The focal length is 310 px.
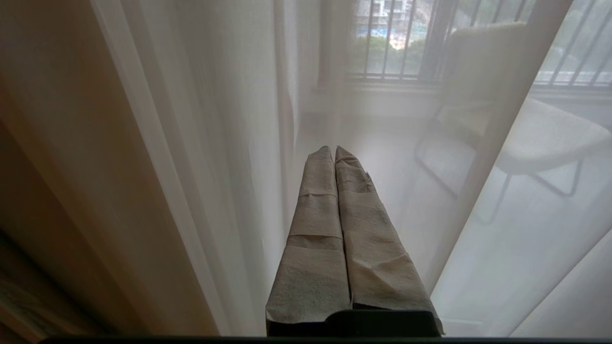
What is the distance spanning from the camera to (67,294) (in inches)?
25.70

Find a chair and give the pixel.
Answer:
(550, 138)

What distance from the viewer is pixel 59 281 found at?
2.090 ft
